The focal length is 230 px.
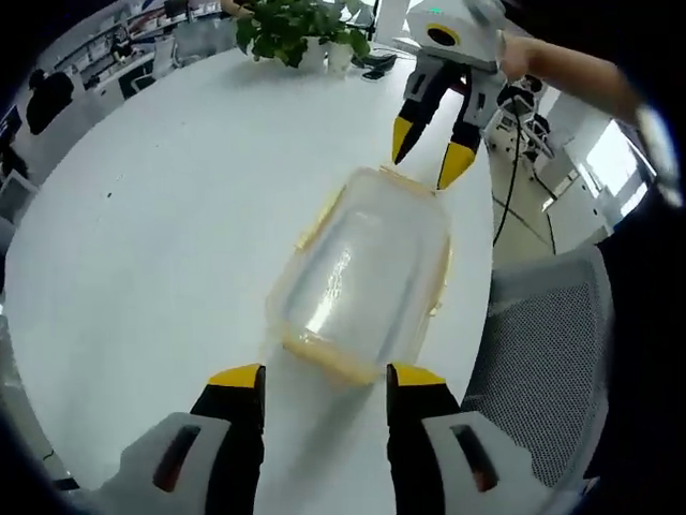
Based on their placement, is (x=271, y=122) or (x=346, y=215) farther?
(x=271, y=122)

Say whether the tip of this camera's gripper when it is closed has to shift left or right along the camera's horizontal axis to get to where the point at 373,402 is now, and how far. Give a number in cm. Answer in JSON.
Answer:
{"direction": "right", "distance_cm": 3.6}

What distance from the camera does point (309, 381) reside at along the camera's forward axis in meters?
0.181

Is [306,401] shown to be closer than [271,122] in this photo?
Yes

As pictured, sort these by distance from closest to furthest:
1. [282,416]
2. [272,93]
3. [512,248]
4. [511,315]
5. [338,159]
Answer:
[282,416]
[511,315]
[338,159]
[272,93]
[512,248]

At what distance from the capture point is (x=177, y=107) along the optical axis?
350 mm

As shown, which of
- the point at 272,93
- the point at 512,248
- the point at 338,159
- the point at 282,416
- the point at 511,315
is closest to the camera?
the point at 282,416

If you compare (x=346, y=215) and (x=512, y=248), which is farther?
(x=512, y=248)

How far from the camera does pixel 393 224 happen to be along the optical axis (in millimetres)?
271

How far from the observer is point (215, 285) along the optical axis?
0.204m

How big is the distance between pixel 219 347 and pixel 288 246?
0.125 meters

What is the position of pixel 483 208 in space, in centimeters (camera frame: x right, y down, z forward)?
(25.5, -8.8, 32.8)

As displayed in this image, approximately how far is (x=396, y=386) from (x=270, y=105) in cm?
48.2

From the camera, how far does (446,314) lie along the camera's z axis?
0.231 metres

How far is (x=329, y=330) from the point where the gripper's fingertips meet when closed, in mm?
82

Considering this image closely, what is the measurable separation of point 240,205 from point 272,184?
5.1 centimetres

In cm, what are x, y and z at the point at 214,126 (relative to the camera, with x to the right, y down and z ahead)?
(-22.3, -24.3, 31.8)

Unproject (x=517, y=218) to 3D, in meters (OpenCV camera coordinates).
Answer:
(1.685, -0.384, 1.606)

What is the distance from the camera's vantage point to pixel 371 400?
0.591ft

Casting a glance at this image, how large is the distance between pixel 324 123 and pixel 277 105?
11.9cm

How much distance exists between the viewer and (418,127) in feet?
0.630

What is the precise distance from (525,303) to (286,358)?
30.0 cm

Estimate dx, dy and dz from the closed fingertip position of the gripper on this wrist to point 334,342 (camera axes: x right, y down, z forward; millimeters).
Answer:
(1, 26, 76)

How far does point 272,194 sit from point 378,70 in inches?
26.70

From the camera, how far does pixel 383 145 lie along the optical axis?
0.347m

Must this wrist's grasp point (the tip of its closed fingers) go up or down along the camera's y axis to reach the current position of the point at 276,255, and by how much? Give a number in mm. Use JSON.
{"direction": "up", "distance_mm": 54}

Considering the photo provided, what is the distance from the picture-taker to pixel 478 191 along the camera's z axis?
0.346 m
